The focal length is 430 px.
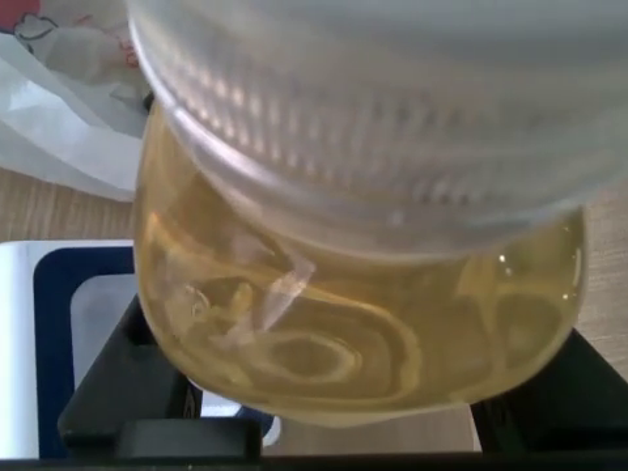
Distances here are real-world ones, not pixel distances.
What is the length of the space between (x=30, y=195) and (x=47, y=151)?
47 millimetres

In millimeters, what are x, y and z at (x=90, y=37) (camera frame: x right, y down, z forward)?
(-134, -119, 244)

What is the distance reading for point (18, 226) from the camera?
191mm

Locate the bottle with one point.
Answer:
(364, 288)

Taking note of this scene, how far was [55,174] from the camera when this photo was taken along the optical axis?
0.194 meters

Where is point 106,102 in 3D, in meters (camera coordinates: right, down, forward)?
(-0.122, -0.078, 0.240)

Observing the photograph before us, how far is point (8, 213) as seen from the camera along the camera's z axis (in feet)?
0.622

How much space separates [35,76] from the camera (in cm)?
15.4

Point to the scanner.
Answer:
(43, 342)

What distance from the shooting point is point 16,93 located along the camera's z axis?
14.6 centimetres

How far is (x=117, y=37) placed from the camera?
257 mm

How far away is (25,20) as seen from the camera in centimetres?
22.4

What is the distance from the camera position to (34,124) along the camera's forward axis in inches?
6.17

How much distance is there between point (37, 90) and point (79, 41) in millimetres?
112
